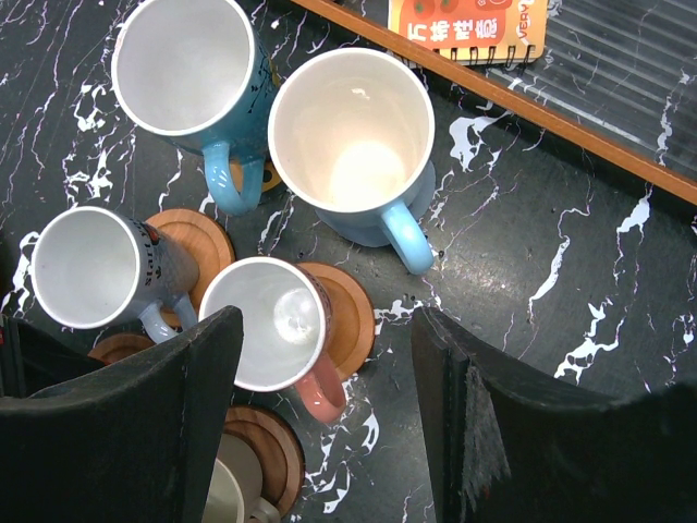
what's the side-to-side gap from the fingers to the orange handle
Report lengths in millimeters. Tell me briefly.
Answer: It's 7 millimeters left.
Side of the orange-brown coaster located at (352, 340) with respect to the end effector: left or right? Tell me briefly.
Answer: Going by the photo, right.
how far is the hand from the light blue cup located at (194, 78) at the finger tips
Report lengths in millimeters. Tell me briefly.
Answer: The light blue cup located at (194, 78) is 206 millimeters away.
